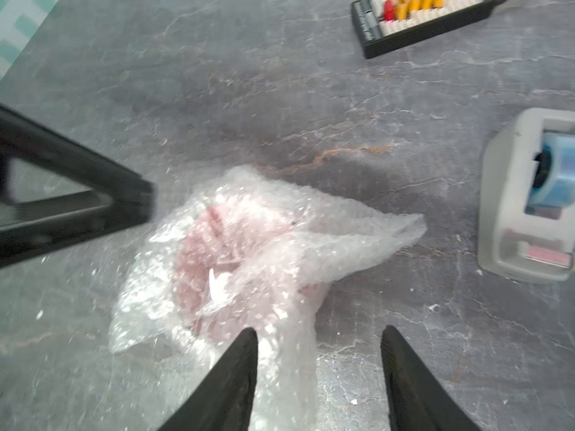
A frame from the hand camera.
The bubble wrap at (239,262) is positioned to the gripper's left.
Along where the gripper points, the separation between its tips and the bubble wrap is 58 mm.
